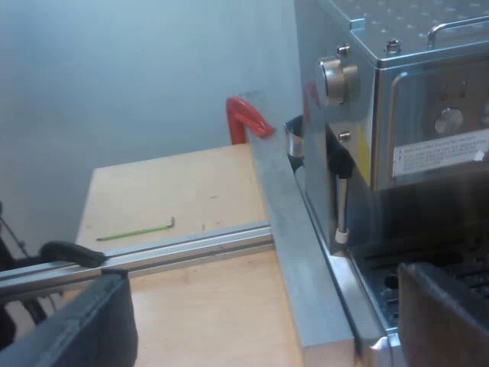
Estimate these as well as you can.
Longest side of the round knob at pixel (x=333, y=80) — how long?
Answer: Approximately 35mm
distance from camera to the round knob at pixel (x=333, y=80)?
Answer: Approximately 347mm
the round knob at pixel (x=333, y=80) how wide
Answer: Approximately 18mm
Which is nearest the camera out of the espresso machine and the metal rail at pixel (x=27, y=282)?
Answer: The espresso machine
